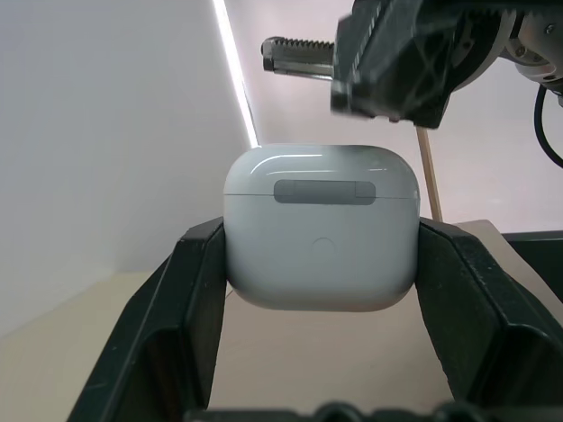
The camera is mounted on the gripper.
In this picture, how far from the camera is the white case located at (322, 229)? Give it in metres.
0.087 m

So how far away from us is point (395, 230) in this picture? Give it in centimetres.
8.6 cm

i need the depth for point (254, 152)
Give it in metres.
0.091 m

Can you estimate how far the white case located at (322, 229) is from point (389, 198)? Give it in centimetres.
1.8 cm

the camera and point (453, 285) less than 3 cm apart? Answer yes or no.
No

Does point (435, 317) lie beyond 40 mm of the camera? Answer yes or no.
Yes

